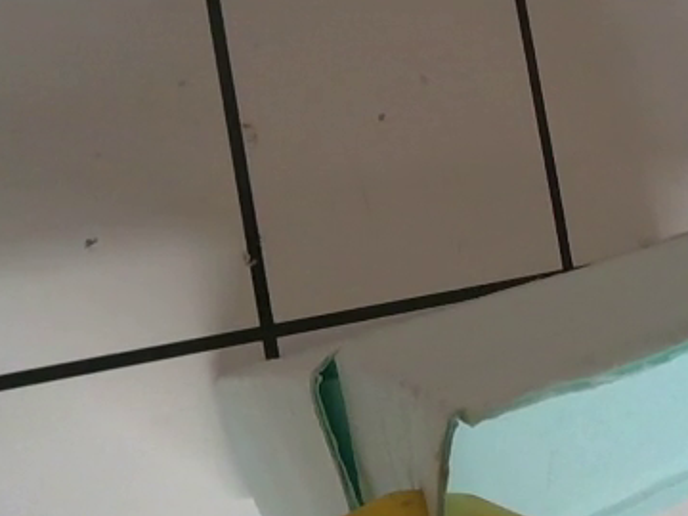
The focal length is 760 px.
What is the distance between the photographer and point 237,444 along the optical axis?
0.679ft

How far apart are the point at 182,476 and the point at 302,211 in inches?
3.11

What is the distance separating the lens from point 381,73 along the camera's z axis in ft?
0.753

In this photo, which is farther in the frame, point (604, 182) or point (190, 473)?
point (604, 182)

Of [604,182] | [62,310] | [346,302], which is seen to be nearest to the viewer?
[62,310]

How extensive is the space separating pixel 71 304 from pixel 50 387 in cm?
2.1

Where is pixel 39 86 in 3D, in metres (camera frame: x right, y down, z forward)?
(-0.078, -0.044, 0.203)

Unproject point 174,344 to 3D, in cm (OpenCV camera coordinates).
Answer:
(-4.5, 2.3, 20.7)

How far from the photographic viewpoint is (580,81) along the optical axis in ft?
0.817

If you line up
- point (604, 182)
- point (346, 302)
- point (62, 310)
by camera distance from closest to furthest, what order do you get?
1. point (62, 310)
2. point (346, 302)
3. point (604, 182)

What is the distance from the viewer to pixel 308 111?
0.729 ft

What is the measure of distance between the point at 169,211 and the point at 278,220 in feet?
0.097

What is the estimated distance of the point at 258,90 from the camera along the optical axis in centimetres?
21.8

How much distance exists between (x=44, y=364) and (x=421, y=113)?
127 millimetres

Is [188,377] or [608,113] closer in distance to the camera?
[188,377]

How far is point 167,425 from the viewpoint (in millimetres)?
204

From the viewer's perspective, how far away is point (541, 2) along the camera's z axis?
24.7 centimetres

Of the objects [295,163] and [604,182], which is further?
[604,182]

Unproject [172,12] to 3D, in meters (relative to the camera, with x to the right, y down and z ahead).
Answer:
(-0.047, -0.068, 0.214)

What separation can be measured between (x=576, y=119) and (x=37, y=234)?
16.8 centimetres

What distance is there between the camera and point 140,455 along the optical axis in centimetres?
20.2

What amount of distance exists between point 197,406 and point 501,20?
152mm

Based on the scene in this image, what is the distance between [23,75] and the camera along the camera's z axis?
0.202 meters
